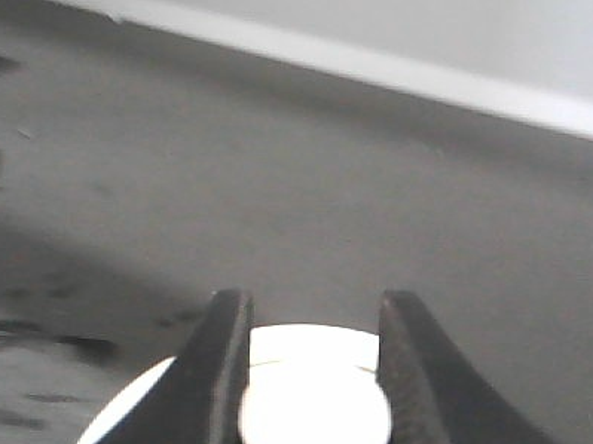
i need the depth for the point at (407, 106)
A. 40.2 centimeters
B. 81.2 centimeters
B
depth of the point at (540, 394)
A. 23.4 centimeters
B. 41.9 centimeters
B
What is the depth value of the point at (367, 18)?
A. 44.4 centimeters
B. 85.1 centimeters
B
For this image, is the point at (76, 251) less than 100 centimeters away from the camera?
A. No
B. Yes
B
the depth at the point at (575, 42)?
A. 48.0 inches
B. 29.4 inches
B
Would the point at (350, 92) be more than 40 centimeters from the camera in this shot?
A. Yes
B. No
A
